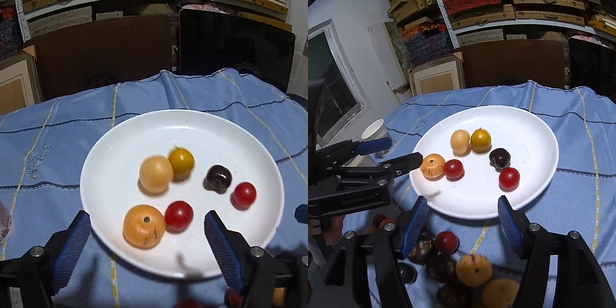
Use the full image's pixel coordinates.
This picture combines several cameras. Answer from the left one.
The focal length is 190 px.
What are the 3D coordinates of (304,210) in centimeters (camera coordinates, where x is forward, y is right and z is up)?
(12.3, 13.5, -4.7)

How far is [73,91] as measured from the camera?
1065 mm

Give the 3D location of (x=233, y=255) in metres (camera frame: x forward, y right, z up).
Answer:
(0.071, 0.036, -0.045)

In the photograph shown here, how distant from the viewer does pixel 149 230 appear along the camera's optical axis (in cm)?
16.6

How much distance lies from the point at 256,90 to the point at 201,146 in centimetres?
31.5

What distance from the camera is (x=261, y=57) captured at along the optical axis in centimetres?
107.6

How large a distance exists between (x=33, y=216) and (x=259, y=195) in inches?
11.85

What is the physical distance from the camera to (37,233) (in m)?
0.190

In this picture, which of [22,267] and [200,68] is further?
[200,68]

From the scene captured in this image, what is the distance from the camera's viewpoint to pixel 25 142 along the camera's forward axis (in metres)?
0.319

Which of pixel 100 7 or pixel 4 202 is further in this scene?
pixel 100 7

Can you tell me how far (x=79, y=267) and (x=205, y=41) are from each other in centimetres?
119.9

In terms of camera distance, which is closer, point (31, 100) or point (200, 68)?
point (31, 100)

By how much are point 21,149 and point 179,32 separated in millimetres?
1084

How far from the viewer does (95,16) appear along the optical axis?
0.878m

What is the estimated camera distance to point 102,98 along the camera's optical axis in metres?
0.409

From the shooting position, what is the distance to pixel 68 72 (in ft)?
3.210

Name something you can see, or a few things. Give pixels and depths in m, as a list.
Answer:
- dark purple plum-like fruit [218, 177]: 0.217 m
- pale tan round fruit [155, 175]: 0.210 m
- yellow cherry tomato [181, 162]: 0.225 m
- red cherry tomato [178, 216]: 0.181 m
- round white ceramic plate [242, 134]: 0.276 m
